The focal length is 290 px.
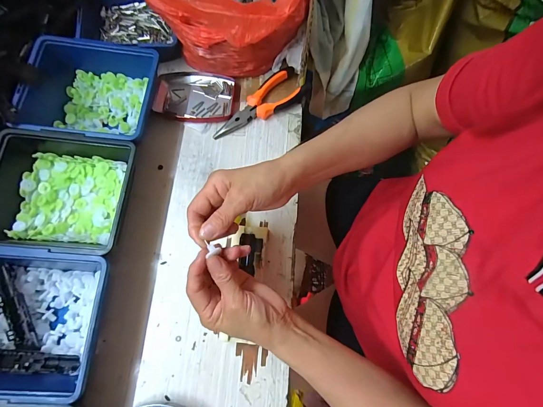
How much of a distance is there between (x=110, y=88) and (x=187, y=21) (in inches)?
6.25

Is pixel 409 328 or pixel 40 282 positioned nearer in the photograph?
pixel 409 328

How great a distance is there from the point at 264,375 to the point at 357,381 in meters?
0.116

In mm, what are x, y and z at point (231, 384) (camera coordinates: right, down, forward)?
(-47, 214, 343)

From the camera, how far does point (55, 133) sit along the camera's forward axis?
0.364m

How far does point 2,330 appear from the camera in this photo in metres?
0.342

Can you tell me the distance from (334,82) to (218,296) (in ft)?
1.423

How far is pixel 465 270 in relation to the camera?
232mm

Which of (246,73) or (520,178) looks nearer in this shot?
(520,178)

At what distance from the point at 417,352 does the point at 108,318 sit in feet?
1.153

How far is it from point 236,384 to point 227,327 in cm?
11.7

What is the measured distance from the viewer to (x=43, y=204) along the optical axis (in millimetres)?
377

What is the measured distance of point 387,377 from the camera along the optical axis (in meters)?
0.299

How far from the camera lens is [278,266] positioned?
383 mm

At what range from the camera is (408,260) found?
0.922ft

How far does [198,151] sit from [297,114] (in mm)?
163

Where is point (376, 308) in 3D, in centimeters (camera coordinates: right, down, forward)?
(12.7, 12.7, 35.1)

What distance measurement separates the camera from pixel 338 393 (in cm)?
28.3

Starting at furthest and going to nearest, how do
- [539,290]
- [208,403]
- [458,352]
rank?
1. [208,403]
2. [458,352]
3. [539,290]

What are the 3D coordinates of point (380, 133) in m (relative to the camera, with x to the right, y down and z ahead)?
(0.123, -0.079, 0.328)

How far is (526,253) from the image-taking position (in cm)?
19.3

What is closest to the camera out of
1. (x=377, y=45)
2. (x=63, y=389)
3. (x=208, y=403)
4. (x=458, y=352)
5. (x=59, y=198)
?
(x=458, y=352)
